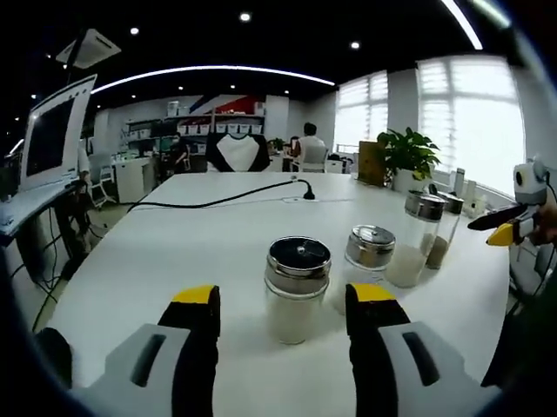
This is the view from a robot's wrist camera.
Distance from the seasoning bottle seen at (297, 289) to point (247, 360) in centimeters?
approximately 8.0cm
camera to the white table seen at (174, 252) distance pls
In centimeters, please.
approximately 23.5cm
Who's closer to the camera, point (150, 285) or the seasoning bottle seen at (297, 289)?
the seasoning bottle seen at (297, 289)
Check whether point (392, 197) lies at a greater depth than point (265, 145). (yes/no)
no
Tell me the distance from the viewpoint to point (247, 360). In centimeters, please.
approximately 10.4cm
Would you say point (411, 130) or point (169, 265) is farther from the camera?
point (411, 130)
